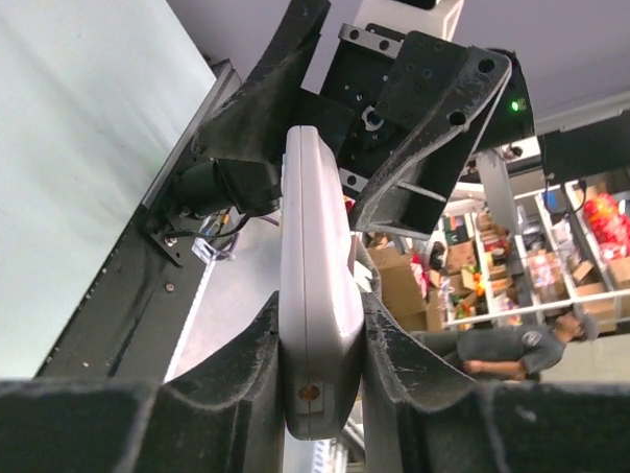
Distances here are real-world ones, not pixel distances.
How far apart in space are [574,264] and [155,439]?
4590mm

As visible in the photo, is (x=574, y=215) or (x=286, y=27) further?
(x=574, y=215)

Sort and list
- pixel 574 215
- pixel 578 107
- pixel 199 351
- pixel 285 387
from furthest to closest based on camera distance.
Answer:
pixel 574 215 > pixel 578 107 > pixel 199 351 > pixel 285 387

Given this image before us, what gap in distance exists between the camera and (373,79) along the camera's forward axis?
26.8cm

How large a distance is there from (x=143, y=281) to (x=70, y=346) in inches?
4.21

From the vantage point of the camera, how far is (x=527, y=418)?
32 millimetres

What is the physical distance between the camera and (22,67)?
42.2cm

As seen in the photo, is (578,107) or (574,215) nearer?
(578,107)

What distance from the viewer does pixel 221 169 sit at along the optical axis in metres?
0.516

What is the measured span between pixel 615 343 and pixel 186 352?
14.262 feet

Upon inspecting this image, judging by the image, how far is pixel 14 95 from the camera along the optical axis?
40.7cm

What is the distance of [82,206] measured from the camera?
0.443m

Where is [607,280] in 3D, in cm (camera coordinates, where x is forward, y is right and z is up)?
(373.9, 252.5, -37.9)

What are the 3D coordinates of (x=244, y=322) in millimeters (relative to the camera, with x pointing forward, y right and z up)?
(632, -98, -120)

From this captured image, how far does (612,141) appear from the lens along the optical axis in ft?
2.843

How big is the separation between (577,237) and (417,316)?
1674 mm

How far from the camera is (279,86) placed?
0.833 ft

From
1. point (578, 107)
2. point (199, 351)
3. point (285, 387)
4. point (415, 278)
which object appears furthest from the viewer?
point (415, 278)

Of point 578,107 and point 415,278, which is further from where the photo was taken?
point 415,278

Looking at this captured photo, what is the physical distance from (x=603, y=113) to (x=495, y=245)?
3764 millimetres

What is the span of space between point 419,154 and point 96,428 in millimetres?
194

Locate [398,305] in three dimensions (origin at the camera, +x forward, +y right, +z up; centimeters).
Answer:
(365.2, 69.1, -56.6)

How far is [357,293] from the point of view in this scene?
0.123 m
